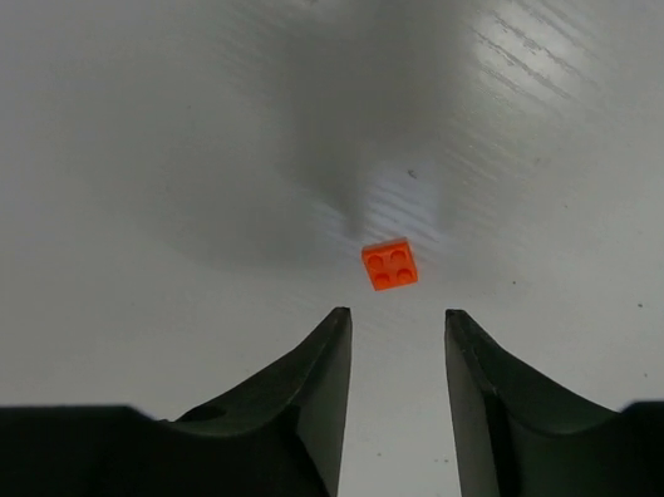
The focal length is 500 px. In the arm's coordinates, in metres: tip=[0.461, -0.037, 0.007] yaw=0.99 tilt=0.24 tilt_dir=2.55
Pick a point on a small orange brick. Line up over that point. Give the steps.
Small orange brick: at (389, 262)
Where the gripper would land: (396, 267)
Offset right in the picture: about -0.002 m
Offset up in the picture: about 0.002 m
Picture right, in the arm's axes = (cos(yaw), sin(yaw)) = (cos(0.99), sin(0.99)) = (0.549, 0.836)
Picture up, in the arm's axes = (-sin(yaw), cos(yaw)) = (-0.836, 0.549)
Move = offset right * picture right + offset up * picture up = -0.002 * (0.549, 0.836) + 0.002 * (-0.836, 0.549) = (-0.003, -0.001) m
New position = tip + move = (0.461, -0.037) + (-0.003, -0.001) = (0.458, -0.038) m
Distance to move = sqrt((-0.003)^2 + (-0.001)^2) = 0.003 m
Lined up already (within 0.02 m)? 0.003 < 0.02, so yes
